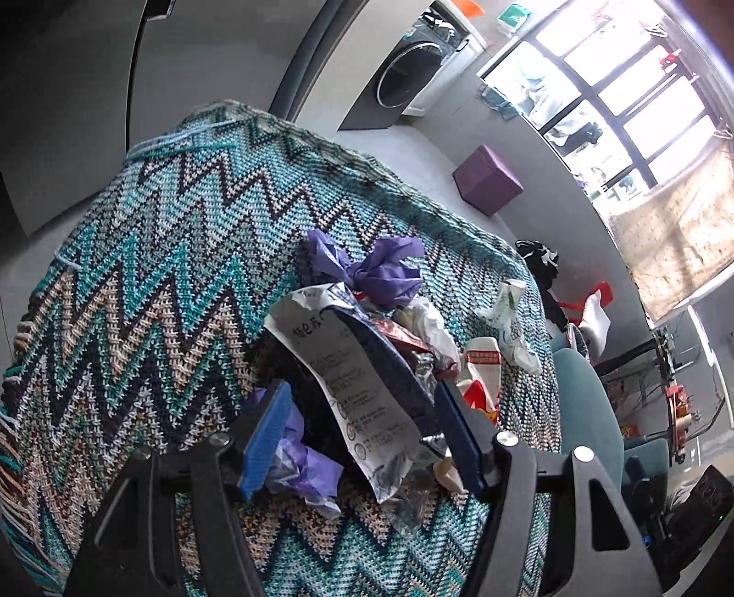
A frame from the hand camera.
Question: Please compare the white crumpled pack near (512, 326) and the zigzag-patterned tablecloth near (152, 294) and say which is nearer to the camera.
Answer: The zigzag-patterned tablecloth is closest.

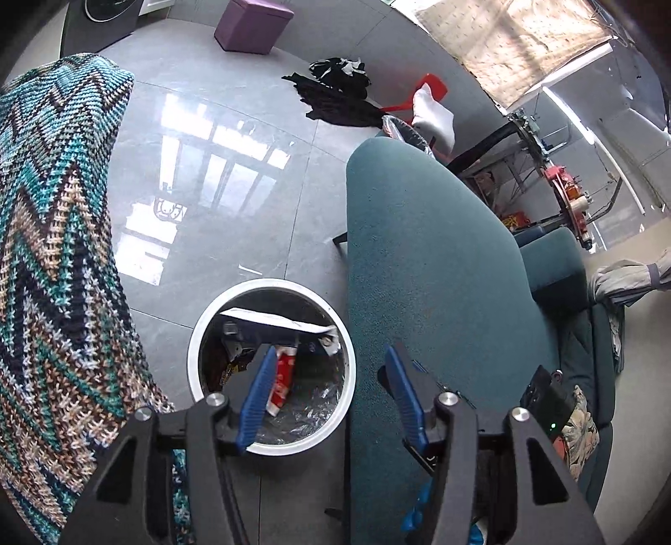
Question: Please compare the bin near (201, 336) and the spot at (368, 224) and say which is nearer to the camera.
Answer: The bin near (201, 336) is closest.

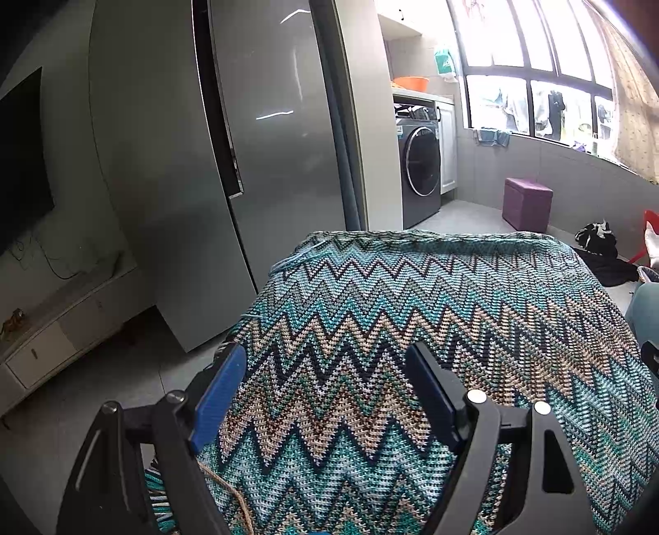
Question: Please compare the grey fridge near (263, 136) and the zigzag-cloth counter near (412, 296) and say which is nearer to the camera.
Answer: The zigzag-cloth counter is closest.

